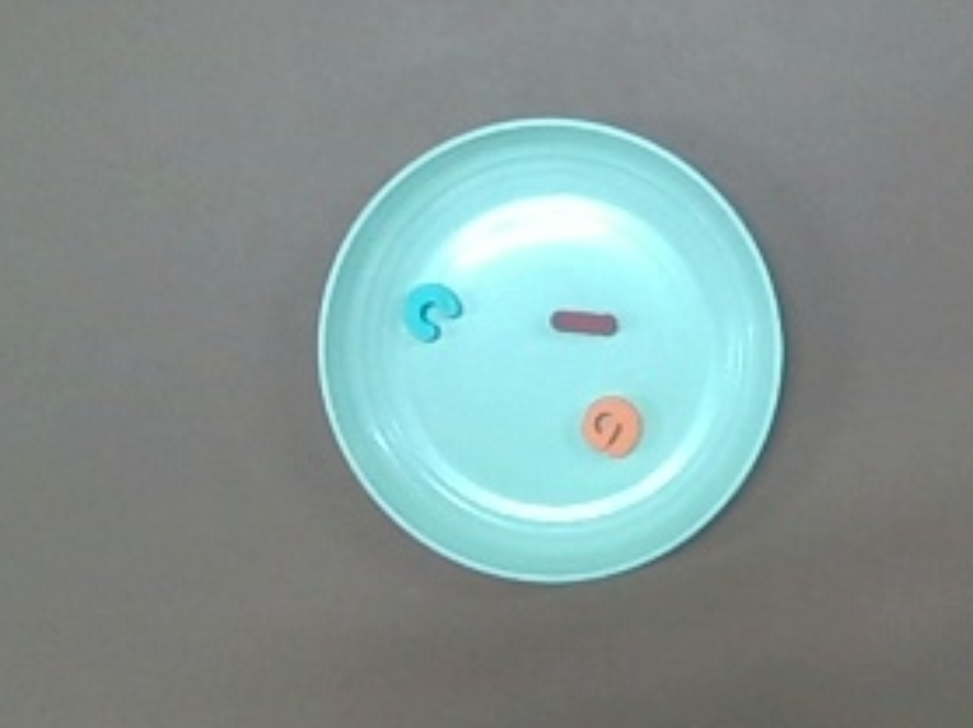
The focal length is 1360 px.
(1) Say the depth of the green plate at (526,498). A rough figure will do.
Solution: approx. 24 inches
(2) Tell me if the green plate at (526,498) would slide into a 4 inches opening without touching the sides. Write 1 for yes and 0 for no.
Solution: 0
